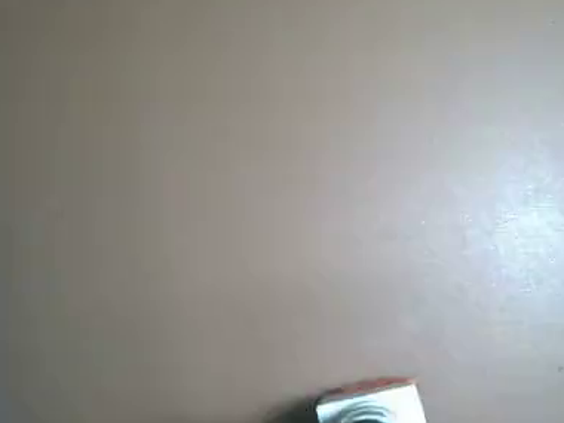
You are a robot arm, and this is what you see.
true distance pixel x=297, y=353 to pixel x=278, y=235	0.05 m
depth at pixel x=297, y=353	0.25 m
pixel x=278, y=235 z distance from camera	0.25 m
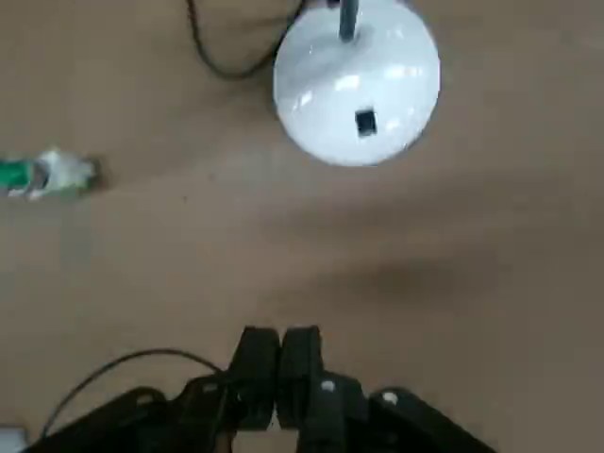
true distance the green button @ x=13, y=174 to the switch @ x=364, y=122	0.27 m
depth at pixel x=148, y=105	0.33 m
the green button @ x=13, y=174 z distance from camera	0.27 m
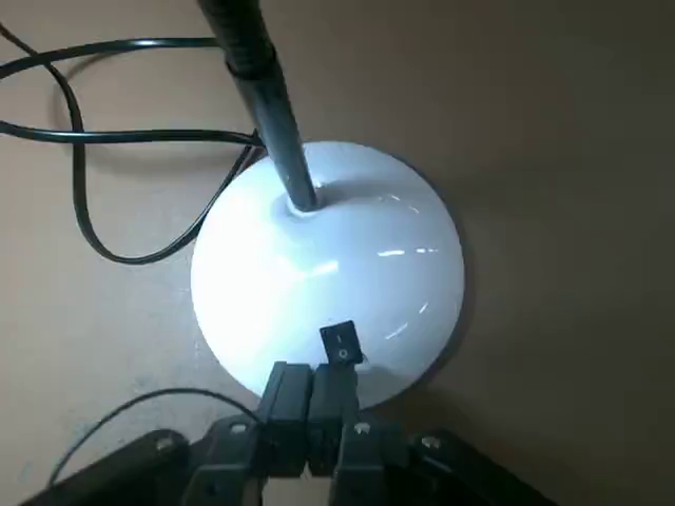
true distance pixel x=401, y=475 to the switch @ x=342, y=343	0.09 m
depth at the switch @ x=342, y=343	0.18 m
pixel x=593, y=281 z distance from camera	0.21 m
